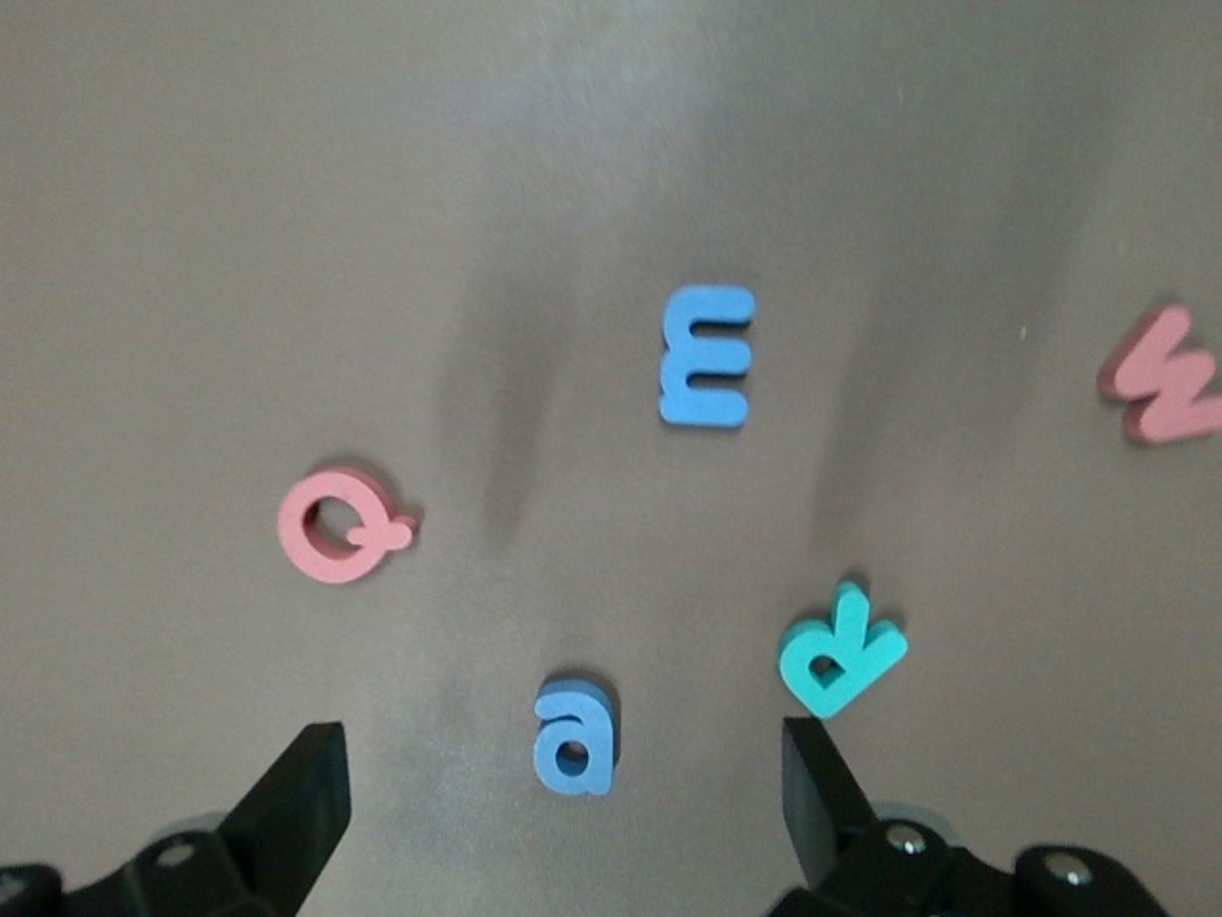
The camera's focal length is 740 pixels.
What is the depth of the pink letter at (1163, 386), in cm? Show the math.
Actual size ~ 3.3 cm
Opposite edges: (1132, 330), (1192, 439)
Apparent size = sqrt((1192 - 1132)**2 + (439 - 330)**2) = 124 px
Depth = focal length * actual size / apparent size = 740 * 3.3 / 124 = 19.7 cm
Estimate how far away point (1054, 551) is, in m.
0.210
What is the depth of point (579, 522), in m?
0.214
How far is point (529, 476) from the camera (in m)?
0.212
